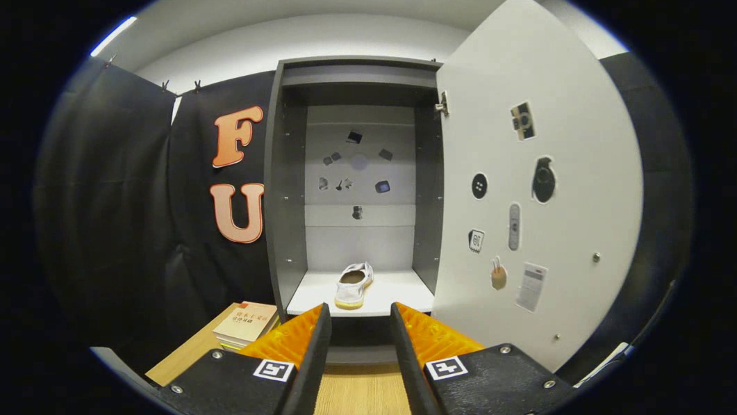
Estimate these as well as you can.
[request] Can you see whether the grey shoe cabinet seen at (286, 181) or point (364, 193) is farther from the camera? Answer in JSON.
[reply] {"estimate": "point (364, 193)"}
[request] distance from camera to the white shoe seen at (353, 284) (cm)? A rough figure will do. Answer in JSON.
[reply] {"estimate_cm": 47}
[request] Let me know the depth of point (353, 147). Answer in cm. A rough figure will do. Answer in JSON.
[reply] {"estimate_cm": 70}
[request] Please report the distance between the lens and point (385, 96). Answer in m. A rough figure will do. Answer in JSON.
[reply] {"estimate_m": 0.56}
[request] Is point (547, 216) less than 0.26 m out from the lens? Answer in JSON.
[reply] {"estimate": true}
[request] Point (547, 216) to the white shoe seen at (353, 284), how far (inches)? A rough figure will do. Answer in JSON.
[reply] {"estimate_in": 16}
